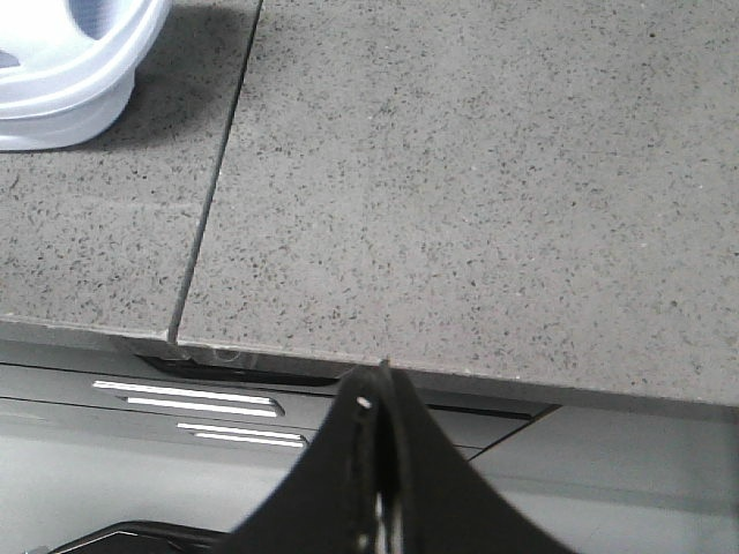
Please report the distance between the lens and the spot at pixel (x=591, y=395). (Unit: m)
about 0.262 m
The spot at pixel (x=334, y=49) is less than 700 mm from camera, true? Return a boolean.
true
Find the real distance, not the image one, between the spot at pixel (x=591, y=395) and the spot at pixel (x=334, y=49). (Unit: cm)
about 23.6 cm
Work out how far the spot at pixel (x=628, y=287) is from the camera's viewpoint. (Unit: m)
about 0.274 m
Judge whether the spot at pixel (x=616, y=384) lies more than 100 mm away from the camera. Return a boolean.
true
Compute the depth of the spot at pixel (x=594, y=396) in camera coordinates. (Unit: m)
about 0.264 m
